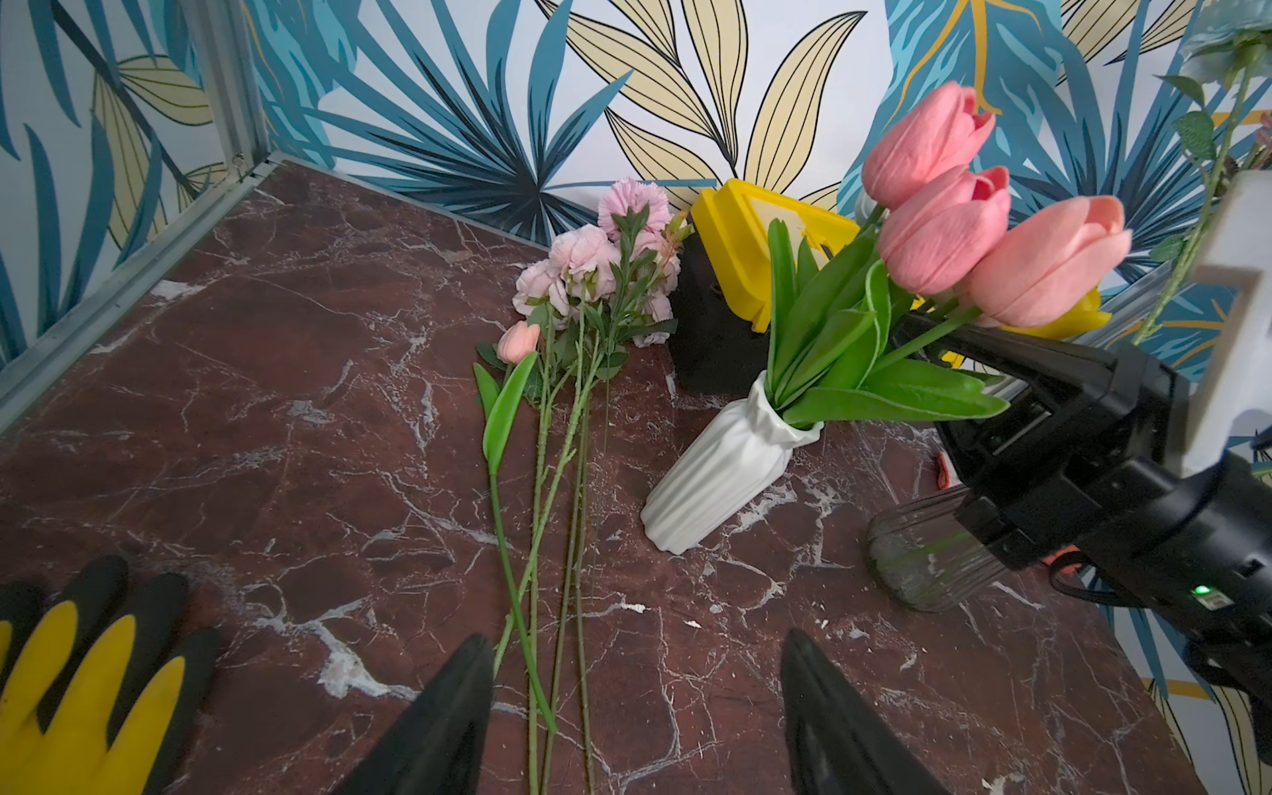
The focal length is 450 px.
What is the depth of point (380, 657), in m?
0.283
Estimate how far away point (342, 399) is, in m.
0.368
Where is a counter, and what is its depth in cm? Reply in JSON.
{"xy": [274, 413], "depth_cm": 34.1}
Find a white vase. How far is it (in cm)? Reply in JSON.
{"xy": [723, 468], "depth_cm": 31.4}
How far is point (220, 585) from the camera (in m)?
0.272
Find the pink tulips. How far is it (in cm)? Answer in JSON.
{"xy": [963, 207], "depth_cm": 16.0}
